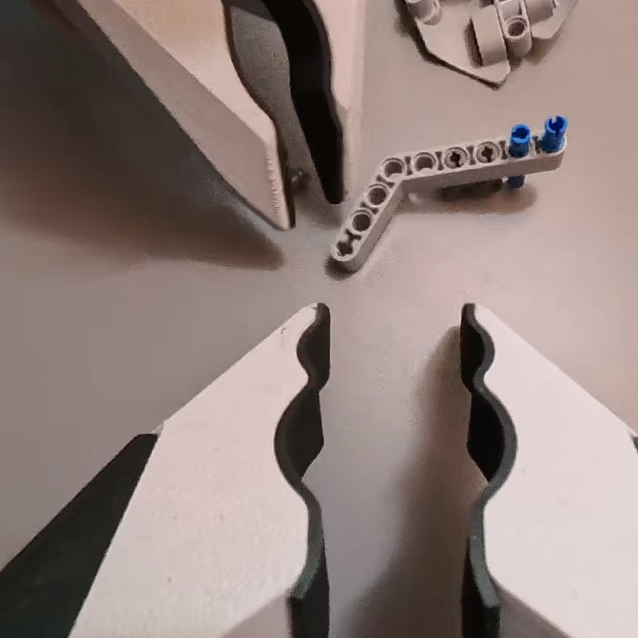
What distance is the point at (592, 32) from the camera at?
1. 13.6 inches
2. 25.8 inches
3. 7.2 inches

3. 7.2 inches

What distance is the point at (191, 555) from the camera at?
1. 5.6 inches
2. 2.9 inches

2. 2.9 inches

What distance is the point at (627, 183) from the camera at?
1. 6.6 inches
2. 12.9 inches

1. 6.6 inches

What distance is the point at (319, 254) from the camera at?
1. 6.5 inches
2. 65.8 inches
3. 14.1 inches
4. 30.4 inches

1. 6.5 inches

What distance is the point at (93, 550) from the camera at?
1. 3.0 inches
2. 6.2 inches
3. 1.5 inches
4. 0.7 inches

1. 3.0 inches

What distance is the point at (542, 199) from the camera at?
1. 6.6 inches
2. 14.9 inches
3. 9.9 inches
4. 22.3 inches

1. 6.6 inches

